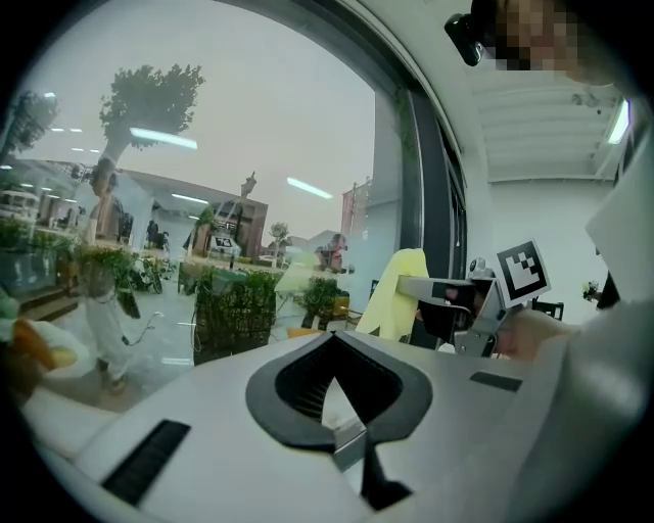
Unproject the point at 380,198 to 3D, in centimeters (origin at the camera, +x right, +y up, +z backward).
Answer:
(25.9, 29.1, -69.9)

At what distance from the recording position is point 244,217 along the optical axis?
424 millimetres

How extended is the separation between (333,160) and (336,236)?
0.33 meters

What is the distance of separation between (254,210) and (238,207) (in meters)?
0.05

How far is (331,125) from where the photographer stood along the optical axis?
0.58 metres

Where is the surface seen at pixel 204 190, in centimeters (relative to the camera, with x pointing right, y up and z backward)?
(-36.5, 20.3, -36.7)

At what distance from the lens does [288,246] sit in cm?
49.2

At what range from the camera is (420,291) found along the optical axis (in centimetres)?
18.2

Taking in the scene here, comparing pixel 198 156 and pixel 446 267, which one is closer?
pixel 198 156

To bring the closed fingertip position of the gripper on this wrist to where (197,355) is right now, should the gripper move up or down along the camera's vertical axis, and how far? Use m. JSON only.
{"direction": "down", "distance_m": 0.214}

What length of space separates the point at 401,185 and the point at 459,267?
971mm

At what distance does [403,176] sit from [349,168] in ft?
1.02

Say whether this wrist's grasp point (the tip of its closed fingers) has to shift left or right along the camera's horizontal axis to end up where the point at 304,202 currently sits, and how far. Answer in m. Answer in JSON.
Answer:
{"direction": "left", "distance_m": 0.092}

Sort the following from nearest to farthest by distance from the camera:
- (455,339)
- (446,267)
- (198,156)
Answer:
(455,339)
(198,156)
(446,267)

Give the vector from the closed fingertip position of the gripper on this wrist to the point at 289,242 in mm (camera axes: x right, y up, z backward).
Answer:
(-132, 105, -386)

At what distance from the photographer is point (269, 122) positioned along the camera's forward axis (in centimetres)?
44.6

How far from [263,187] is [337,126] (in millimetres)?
491

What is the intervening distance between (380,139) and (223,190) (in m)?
0.84

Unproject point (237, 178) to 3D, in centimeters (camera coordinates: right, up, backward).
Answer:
(-28.4, 25.5, -41.6)

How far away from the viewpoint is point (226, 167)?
39.4 cm

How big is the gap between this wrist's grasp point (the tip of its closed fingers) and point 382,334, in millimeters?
121

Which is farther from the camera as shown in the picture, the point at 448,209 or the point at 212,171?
the point at 448,209

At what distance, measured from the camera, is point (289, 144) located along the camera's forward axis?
49.7 centimetres

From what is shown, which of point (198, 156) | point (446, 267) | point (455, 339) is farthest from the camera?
point (446, 267)

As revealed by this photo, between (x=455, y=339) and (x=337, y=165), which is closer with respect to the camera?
(x=455, y=339)

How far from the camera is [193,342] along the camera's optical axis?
306 millimetres

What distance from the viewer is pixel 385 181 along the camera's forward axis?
721 millimetres
